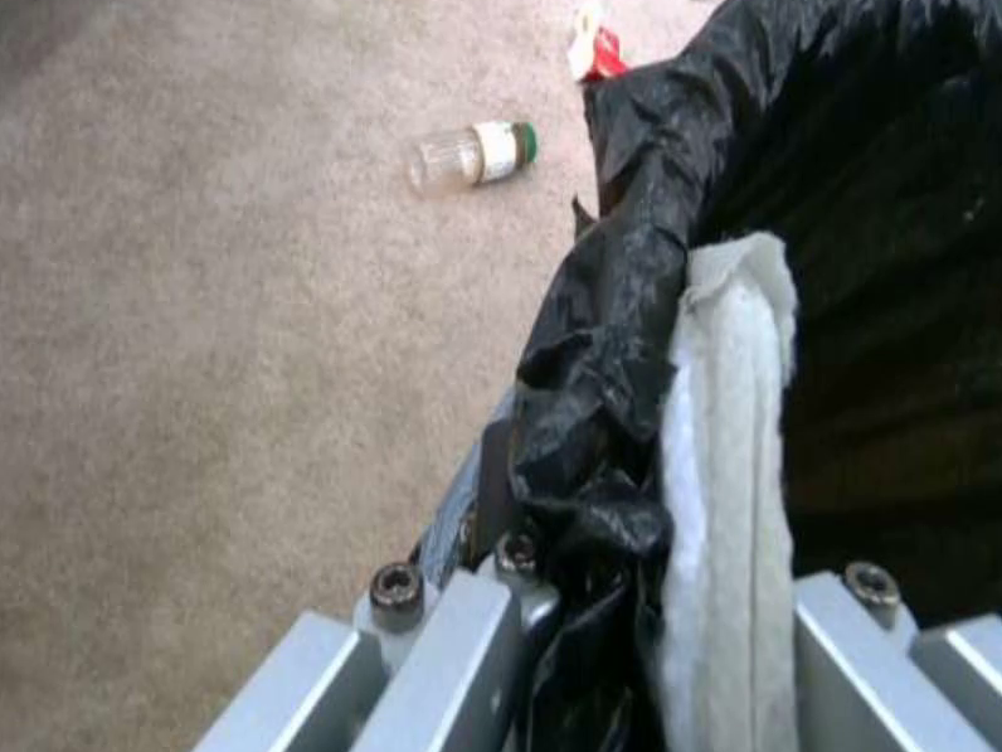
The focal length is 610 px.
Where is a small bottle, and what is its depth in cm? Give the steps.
Location: (472, 155)
Edges: (408, 169), (538, 145)
Span in pixels = sqrt((538 - 408)**2 + (169 - 145)**2) = 132 px
Real span ~ 16.5 cm
Depth = focal length * real span / span in pixels = 610 * 16.5 / 132 = 76.2 cm
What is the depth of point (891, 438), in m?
0.192
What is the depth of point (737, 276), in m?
0.112
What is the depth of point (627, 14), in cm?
111.4
